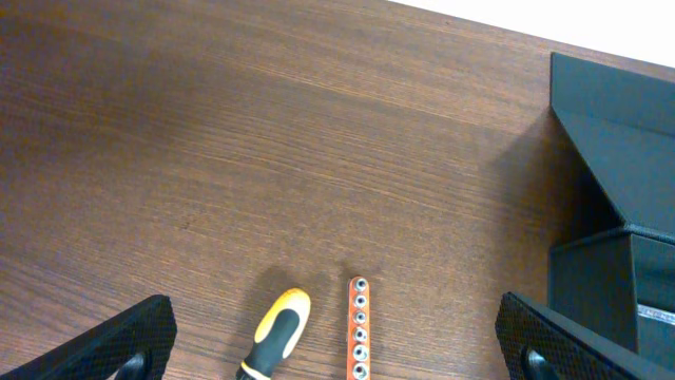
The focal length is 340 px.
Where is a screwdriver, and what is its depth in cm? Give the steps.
Position in the image: (280, 328)
Edges: (256, 328), (293, 347)
Size in the image = √((293 − 256)² + (347 − 328)²) = 42 px
True size ≈ 3.0 cm
Depth = focal length × true size ÷ size in the image = 340 × 3.0 ÷ 42 = 24.3 cm
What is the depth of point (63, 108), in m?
0.325
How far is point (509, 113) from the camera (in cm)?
37.2
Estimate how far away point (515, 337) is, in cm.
8.7
